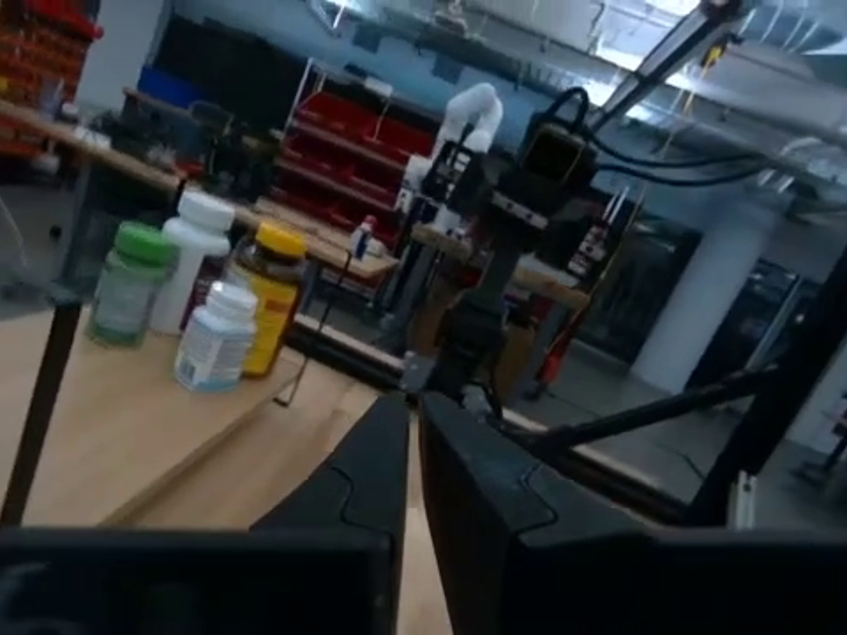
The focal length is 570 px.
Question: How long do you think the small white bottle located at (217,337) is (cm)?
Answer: Approximately 9 cm.

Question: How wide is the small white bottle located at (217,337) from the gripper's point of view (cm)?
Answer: Approximately 5 cm.

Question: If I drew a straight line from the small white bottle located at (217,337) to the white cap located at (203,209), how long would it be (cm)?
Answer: Approximately 14 cm.

